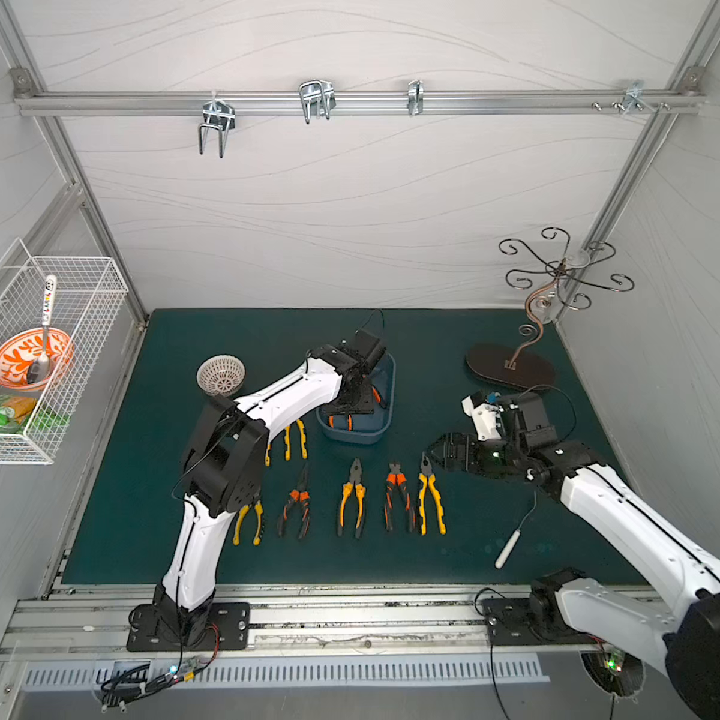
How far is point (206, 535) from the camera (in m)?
0.579
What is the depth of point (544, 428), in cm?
65.2
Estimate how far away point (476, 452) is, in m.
0.743
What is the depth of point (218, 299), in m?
1.247
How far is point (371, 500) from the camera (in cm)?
89.0
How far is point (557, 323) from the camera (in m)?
1.287
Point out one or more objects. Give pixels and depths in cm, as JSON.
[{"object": "orange black cutter pliers", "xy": [396, 479], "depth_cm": 91.4}, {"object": "orange black long nose pliers", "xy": [296, 496], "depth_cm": 88.8}, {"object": "small yellow black pliers", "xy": [426, 478], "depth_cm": 91.4}, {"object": "orange yellow combination pliers", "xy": [355, 482], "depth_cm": 90.8}, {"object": "brown metal jewelry stand", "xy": [491, 362], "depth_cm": 111.0}, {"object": "white round strainer", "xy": [221, 375], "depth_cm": 108.2}]
